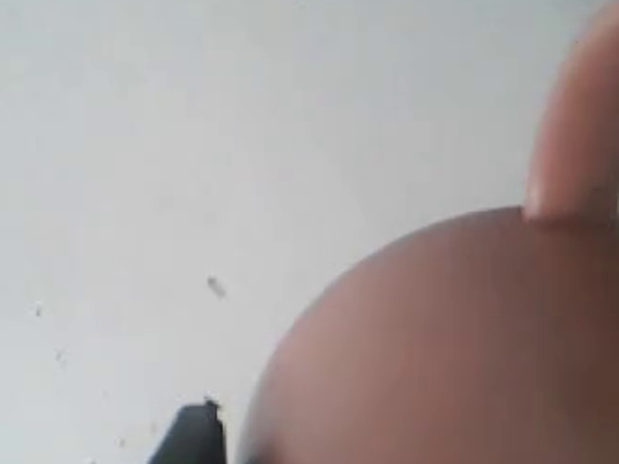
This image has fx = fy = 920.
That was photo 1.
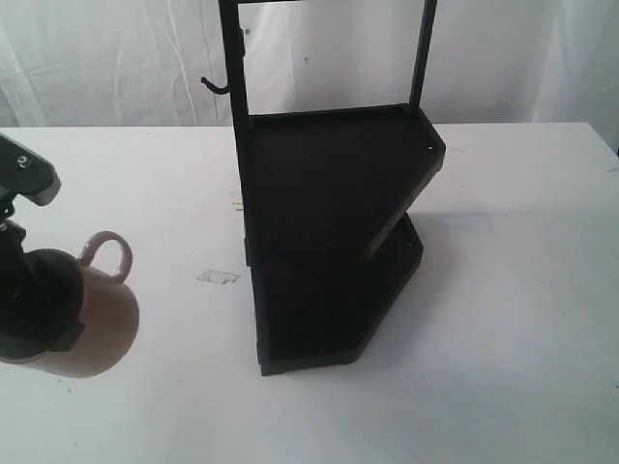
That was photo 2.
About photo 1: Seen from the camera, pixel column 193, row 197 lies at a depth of 28.4 cm.
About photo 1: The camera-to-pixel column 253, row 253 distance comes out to 27.8 cm.
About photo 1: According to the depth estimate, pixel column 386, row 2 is 29.5 cm from the camera.
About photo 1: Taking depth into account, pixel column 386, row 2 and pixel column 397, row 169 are 5.6 cm apart.
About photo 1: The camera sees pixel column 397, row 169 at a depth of 28.0 cm.
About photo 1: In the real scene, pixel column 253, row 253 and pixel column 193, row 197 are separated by 2.7 cm, point to point.
